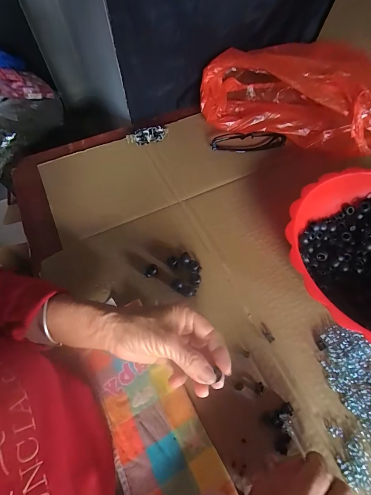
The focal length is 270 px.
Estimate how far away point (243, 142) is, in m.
0.49
